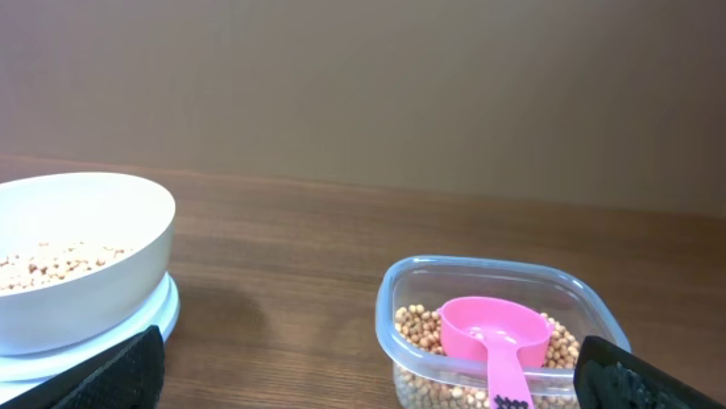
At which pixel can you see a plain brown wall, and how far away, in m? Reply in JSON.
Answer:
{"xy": [376, 69], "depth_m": 0.566}

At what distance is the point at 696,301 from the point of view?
43.3cm

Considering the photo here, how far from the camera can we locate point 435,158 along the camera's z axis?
2.022 ft

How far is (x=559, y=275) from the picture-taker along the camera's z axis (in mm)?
327

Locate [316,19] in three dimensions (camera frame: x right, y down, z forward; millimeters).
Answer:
(-59, -237, 543)

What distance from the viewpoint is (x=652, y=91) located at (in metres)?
0.553

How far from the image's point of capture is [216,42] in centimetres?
56.5

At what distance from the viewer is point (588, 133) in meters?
0.584

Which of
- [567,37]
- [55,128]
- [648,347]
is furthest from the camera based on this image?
[55,128]

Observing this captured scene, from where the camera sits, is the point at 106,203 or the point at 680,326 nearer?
the point at 106,203

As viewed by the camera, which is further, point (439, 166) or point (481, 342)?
point (439, 166)

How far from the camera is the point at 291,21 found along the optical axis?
0.547 m

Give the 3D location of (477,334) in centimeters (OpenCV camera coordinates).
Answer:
(8.4, 9.5, 31.2)

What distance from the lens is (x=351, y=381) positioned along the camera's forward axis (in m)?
0.318

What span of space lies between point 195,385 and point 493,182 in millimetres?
474

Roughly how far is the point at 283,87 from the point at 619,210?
0.518m

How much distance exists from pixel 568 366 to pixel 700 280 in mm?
298

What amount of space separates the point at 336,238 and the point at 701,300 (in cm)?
39.2
